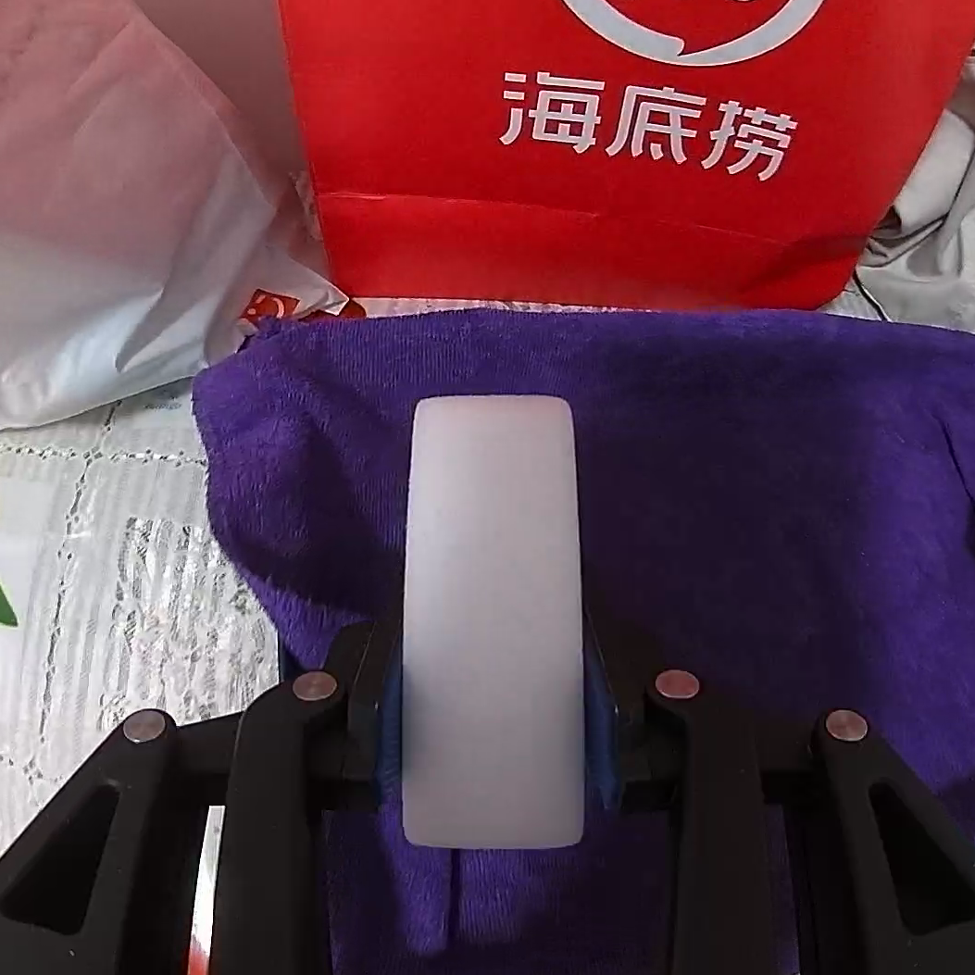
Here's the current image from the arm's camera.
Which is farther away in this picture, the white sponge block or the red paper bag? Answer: The red paper bag
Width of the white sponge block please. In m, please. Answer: Roughly 0.029 m
